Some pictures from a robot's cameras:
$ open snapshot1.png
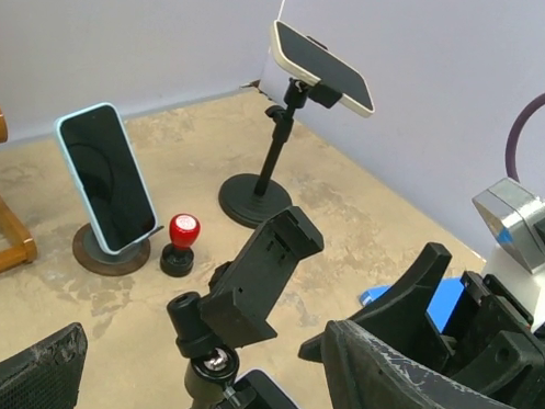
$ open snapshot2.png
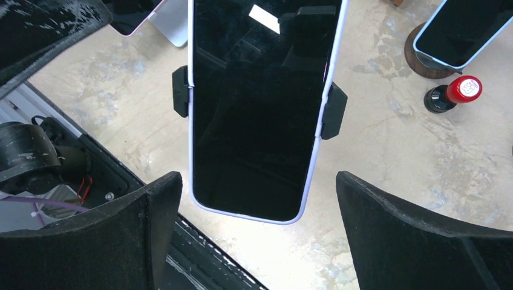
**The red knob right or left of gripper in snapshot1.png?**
Left

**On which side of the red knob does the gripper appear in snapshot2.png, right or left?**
Left

